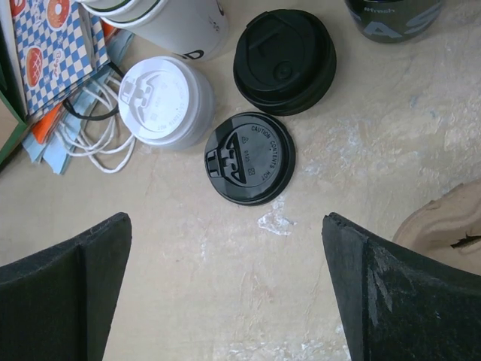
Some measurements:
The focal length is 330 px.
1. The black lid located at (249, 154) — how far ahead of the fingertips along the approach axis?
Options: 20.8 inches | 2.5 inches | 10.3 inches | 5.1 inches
5.1 inches
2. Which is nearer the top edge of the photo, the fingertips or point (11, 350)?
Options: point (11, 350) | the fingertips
the fingertips
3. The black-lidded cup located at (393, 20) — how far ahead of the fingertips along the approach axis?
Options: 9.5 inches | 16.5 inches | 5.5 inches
5.5 inches
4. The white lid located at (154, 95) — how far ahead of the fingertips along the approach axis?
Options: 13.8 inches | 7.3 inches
7.3 inches
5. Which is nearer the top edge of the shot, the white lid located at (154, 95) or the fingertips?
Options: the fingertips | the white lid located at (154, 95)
the white lid located at (154, 95)
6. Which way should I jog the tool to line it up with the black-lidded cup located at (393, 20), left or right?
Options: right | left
right
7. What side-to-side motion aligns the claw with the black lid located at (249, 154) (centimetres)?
right 1.9 centimetres
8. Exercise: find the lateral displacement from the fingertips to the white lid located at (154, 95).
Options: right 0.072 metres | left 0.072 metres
left 0.072 metres
